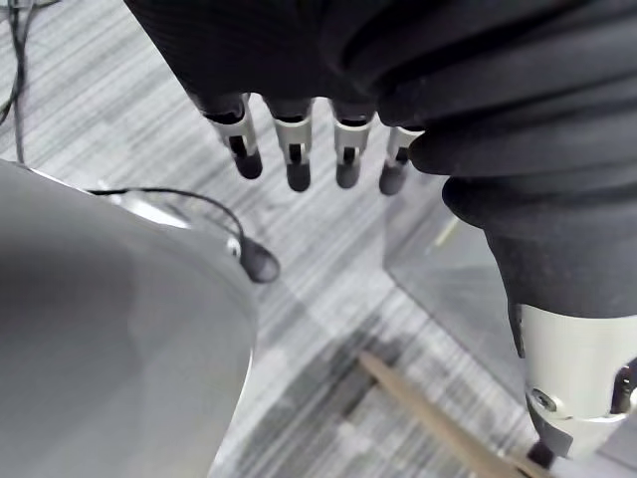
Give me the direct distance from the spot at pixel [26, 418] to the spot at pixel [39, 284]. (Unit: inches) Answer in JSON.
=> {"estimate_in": 1.4}
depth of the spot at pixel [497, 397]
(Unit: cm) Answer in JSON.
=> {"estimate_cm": 65.1}
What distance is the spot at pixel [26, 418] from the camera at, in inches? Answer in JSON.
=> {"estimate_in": 2.9}
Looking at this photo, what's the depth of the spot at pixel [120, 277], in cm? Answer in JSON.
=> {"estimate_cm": 11.5}
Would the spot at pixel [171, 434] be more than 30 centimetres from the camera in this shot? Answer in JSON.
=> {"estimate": false}
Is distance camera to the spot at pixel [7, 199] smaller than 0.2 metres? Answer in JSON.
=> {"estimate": true}
